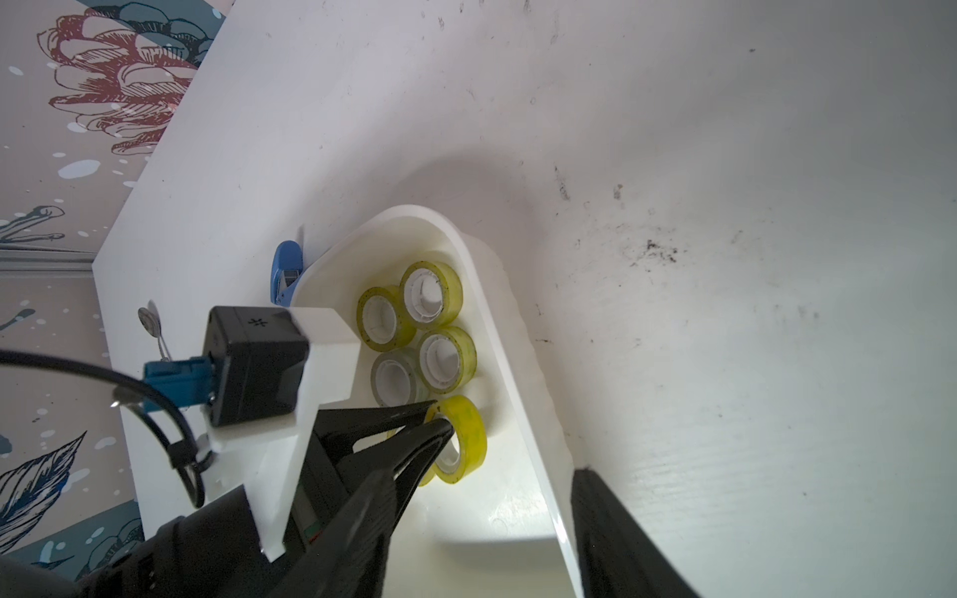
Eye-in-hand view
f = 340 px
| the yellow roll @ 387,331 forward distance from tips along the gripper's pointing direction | 17 cm |
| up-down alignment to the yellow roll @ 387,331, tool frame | 6 cm down |
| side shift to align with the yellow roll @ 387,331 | 8 cm left |
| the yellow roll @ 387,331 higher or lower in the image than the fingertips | higher |
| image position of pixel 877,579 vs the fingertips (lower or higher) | lower |
